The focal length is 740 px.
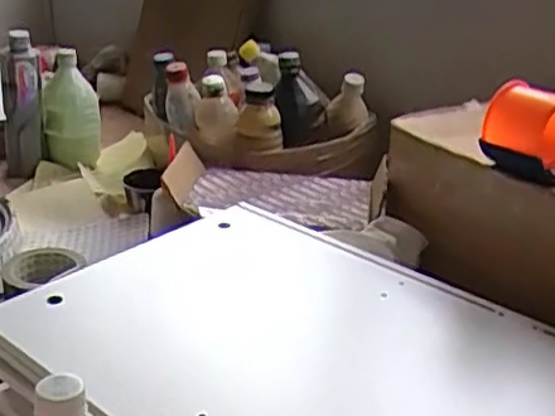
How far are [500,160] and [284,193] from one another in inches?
10.76

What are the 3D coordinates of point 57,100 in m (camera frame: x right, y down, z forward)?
(-0.288, -0.141, 0.960)

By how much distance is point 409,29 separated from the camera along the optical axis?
94.4 centimetres

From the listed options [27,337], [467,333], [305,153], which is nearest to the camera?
[27,337]

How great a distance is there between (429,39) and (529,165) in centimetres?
34.2

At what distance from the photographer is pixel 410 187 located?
0.801 m

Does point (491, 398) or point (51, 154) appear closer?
point (491, 398)

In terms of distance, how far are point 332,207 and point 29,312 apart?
1.176 feet

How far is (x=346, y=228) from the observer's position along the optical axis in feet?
2.632

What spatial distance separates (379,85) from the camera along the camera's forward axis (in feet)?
3.261

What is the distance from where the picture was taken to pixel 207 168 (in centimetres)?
90.8

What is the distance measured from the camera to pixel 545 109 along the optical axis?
0.652m

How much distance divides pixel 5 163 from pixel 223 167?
1.146ft

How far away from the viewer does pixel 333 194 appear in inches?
34.54

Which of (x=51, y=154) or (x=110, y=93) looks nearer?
(x=51, y=154)

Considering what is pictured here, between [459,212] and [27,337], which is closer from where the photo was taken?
[27,337]

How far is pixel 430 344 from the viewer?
0.762 meters

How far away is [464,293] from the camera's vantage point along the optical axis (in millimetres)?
706

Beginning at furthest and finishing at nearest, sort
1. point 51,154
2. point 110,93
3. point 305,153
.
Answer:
point 110,93
point 51,154
point 305,153

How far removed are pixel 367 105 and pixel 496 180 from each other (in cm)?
32.1

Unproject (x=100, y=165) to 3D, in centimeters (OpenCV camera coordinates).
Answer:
(-25.8, -6.2, 107.1)

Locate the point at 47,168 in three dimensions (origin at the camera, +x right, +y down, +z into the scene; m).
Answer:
(-0.330, -0.057, 1.051)

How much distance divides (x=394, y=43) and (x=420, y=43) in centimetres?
3.8
